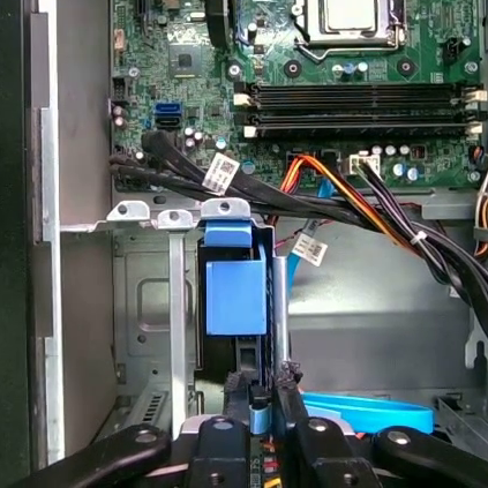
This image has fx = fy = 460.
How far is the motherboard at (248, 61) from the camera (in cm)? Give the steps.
Real size ≈ 24.5 cm
Edges: (112, 61), (480, 61)
Size in pixels = 480 − 112 = 368 px
Depth = focal length × real size / size in pixels = 460 × 24.5 / 368 = 30.6 cm
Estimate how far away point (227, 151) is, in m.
0.299
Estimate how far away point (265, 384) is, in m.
0.165
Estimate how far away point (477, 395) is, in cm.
31.3
